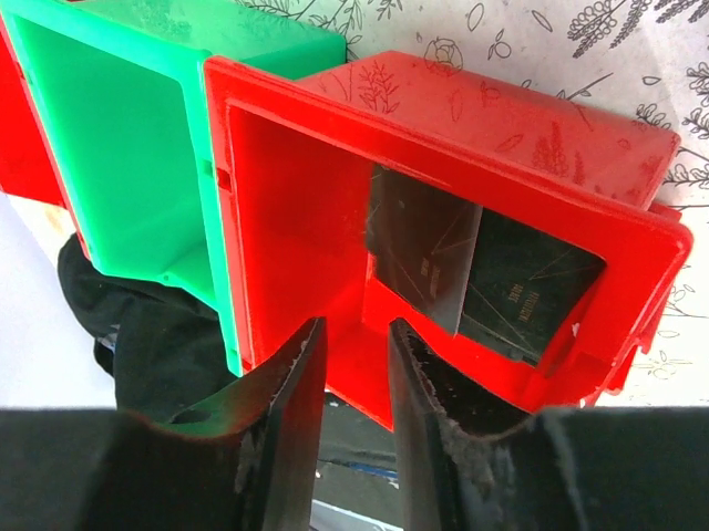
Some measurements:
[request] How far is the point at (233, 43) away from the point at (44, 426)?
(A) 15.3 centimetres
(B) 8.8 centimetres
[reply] A
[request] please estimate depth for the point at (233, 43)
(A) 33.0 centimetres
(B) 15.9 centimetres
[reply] B
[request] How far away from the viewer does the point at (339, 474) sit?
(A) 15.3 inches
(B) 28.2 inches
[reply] A
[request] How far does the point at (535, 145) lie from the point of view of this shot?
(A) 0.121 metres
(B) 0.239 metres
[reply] A
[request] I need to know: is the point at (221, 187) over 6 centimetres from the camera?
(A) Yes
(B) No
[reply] A
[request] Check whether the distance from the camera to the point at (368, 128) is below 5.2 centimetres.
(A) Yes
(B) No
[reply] B
